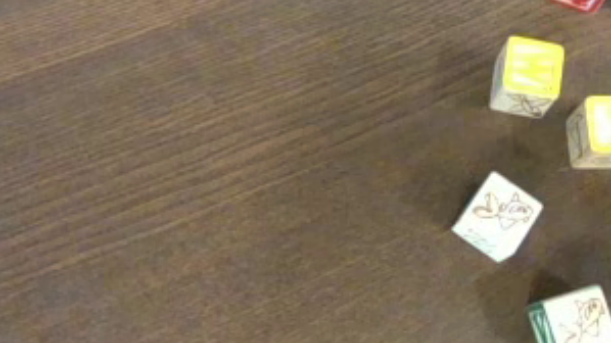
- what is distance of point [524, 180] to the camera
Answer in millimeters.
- 348 millimeters
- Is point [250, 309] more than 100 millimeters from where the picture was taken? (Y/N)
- Y
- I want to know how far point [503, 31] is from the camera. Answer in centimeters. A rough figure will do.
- 38 centimeters
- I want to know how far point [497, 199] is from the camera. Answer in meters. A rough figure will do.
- 0.31 meters
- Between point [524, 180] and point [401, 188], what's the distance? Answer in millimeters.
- 68 millimeters
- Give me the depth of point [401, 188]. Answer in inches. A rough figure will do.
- 14 inches
